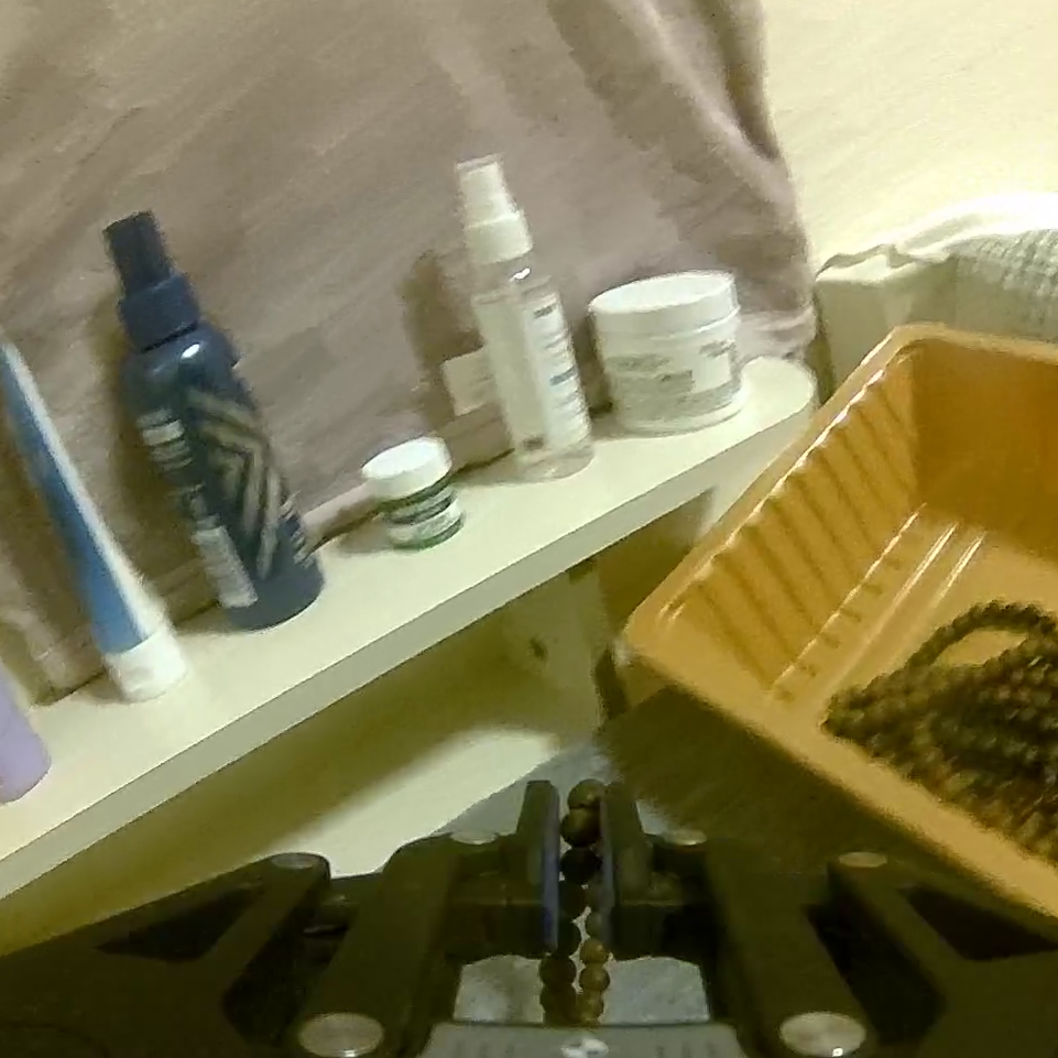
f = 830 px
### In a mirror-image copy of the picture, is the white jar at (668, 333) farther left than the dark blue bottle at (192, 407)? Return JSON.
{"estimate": "yes"}

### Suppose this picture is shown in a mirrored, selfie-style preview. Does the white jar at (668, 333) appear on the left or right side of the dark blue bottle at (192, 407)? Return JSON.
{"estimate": "left"}

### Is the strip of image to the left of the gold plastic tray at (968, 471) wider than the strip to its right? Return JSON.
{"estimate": "yes"}

